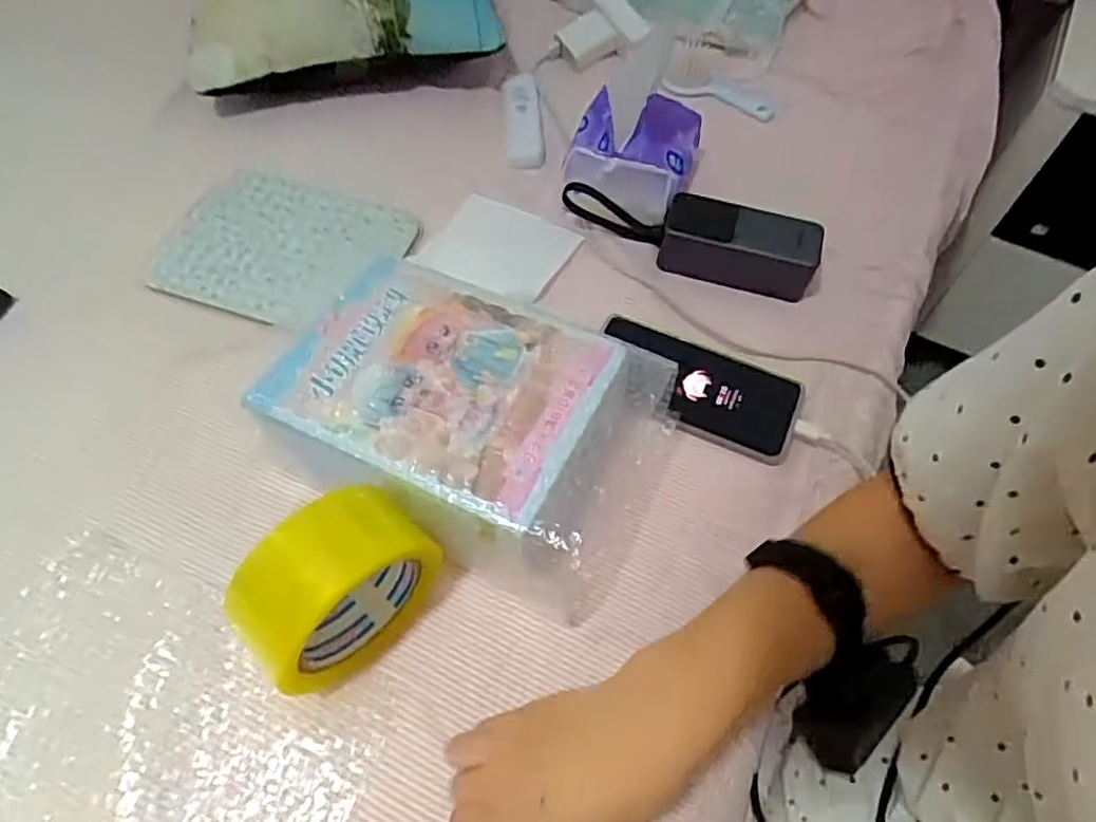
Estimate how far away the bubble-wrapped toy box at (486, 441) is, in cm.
45.5
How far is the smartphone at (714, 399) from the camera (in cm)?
52.3
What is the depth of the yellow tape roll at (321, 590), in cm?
38.3
